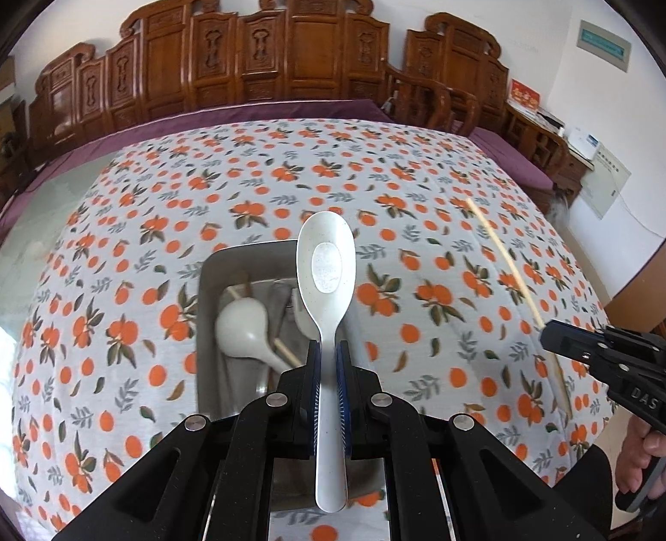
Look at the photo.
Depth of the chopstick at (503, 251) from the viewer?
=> It's about 35.2 cm away.
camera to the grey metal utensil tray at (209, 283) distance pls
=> 21.9 cm.
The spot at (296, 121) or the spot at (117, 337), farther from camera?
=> That's the spot at (296, 121).
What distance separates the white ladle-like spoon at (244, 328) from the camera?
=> 20.2 cm or so.
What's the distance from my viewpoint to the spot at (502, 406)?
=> I'd say 20.4 cm.
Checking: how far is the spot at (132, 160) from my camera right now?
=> 42.8 cm from the camera.
